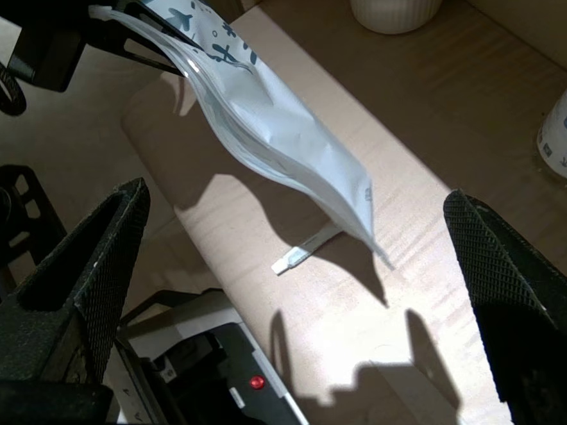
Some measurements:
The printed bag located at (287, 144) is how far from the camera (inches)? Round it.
about 9in
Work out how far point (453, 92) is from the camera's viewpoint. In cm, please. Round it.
about 38cm
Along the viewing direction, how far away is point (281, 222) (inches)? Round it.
about 14in
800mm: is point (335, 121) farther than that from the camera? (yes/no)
no
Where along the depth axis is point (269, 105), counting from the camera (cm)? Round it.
about 24cm
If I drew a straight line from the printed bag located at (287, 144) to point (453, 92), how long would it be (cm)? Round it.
about 22cm
